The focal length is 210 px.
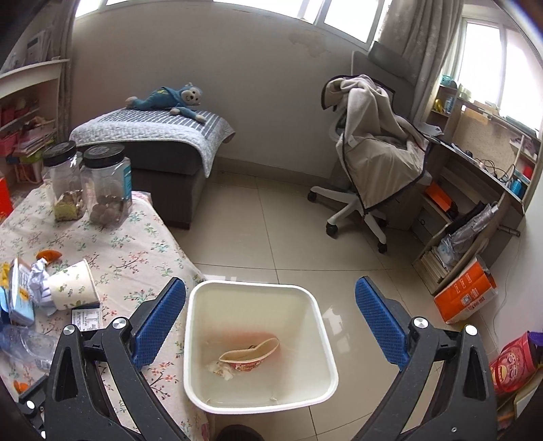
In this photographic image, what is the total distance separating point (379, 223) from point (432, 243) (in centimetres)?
42.0

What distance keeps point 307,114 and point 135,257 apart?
118.0 cm

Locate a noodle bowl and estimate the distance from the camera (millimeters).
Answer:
(251, 356), 414 millimeters

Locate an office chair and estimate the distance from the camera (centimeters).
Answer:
(392,72), 87.9 centimeters

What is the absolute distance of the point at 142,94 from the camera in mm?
864

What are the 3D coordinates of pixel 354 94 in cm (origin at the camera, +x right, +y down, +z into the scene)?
(34.4, -53.0, 70.7)

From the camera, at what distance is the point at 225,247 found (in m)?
0.78

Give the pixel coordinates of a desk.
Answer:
[482, 176]

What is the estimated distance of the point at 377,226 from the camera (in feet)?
3.42

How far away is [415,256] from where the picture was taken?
3.651 ft

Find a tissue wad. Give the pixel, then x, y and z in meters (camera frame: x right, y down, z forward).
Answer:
(222, 370), at (-0.117, 0.356, 0.401)

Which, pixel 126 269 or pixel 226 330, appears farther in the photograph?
pixel 226 330

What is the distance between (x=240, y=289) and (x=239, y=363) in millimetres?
200

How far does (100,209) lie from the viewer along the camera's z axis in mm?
325

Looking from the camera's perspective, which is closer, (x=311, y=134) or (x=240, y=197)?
(x=240, y=197)

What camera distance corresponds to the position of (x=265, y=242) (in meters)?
0.86

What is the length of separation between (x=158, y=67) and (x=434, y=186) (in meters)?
1.86

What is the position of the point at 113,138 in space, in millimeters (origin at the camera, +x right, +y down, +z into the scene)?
(-503, -265, 488)

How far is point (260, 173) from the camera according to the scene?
1.32 metres

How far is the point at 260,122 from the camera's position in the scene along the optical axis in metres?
1.13

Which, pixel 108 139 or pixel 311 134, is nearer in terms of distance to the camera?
pixel 108 139

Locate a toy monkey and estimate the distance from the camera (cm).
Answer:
(170, 98), 72.5 cm
